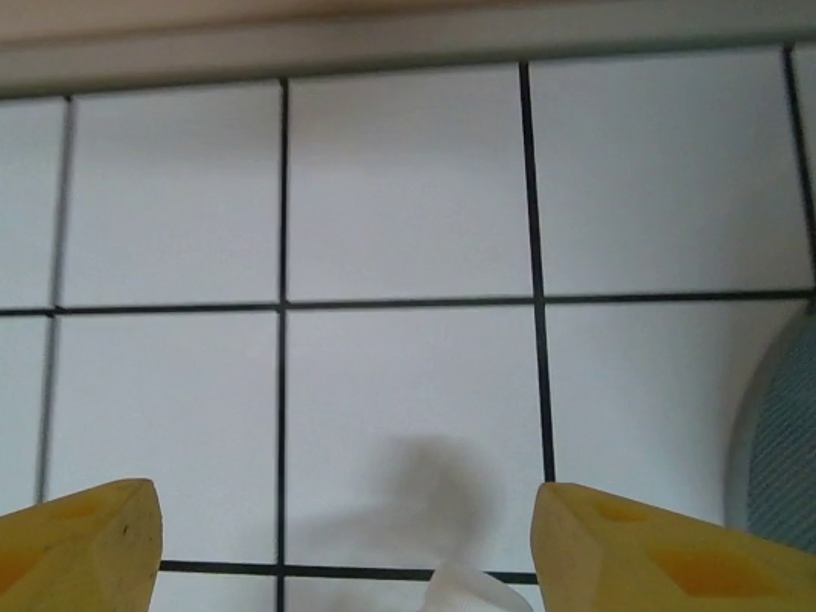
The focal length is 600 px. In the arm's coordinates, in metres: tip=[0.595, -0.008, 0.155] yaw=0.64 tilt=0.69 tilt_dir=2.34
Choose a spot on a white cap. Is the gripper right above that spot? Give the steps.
White cap: pixel (469, 606)
Where the gripper would land: (382, 462)
Offset right in the picture ≈ 0.027 m
Offset up in the picture ≈ -0.038 m
Picture right, in the arm's axes = (cos(yaw), sin(yaw)) = (cos(0.64), sin(0.64)) = (0.802, 0.597)
Picture up, in the arm's axes = (-sin(yaw), cos(yaw)) = (-0.597, 0.802)
Move = offset right × picture right + offset up × picture up = 0.027 × (0.802, 0.597) + (-0.038) × (-0.597, 0.802) = (0.044, -0.014) m
Target = tip + move = (0.595, -0.008) + (0.044, -0.014) = (0.639, -0.022) m
Distance to move = √(0.044² + (-0.014)²) = 0.046 m
Lined up (within 0.02 m)? 0.046 ≥ 0.02, so no
